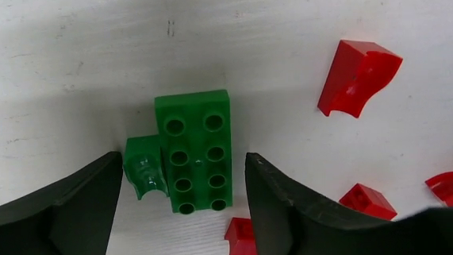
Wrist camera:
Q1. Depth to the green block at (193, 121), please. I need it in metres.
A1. Maybe 0.131 m.

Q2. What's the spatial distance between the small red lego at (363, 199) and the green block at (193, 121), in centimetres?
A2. It comes to 10.6 cm.

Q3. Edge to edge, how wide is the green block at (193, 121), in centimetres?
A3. Somewhere near 3.0 cm.

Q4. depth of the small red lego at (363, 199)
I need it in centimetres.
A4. Roughly 16.6 cm from the viewpoint.

